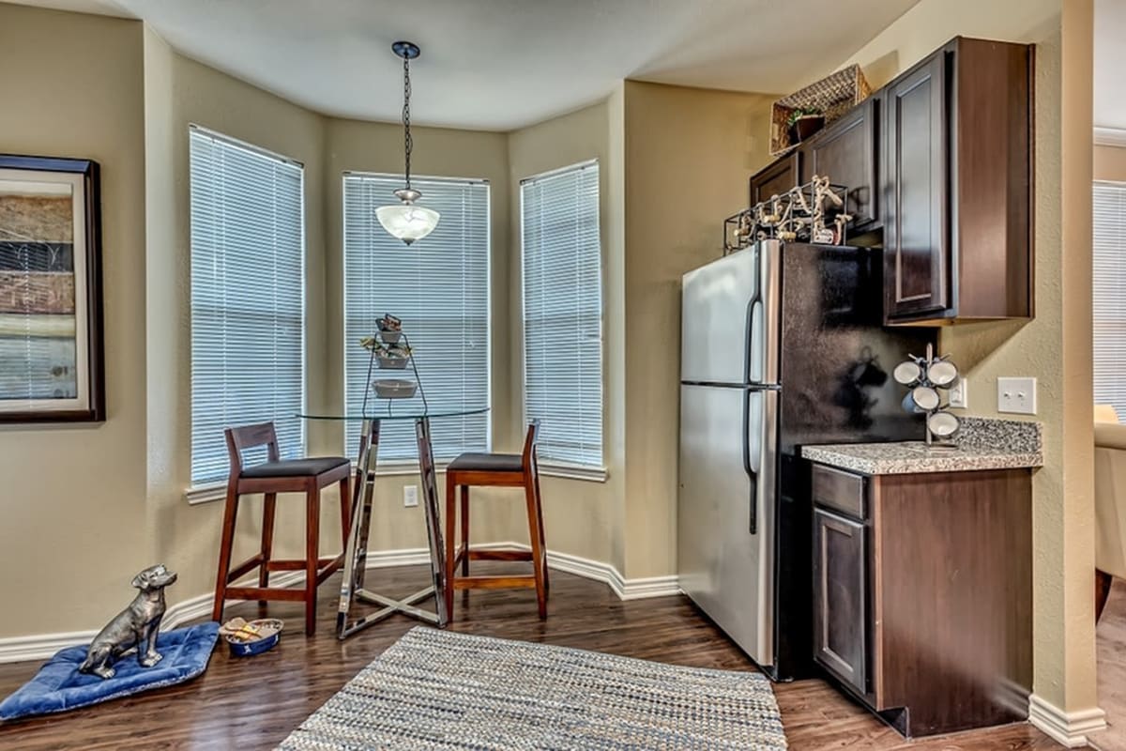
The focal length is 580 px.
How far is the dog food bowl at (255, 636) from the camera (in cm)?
244.3
